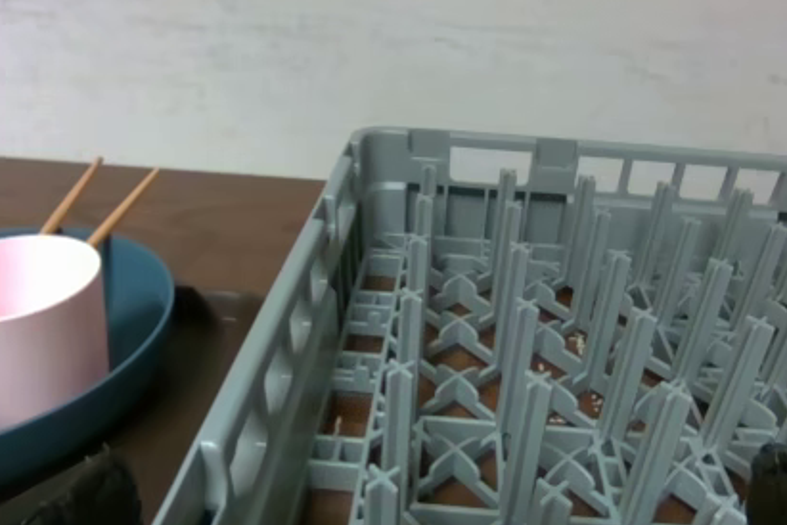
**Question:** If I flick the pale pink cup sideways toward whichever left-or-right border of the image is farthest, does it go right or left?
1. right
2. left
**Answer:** 1. right

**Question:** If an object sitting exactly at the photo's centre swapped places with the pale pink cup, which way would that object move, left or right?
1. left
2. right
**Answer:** 1. left

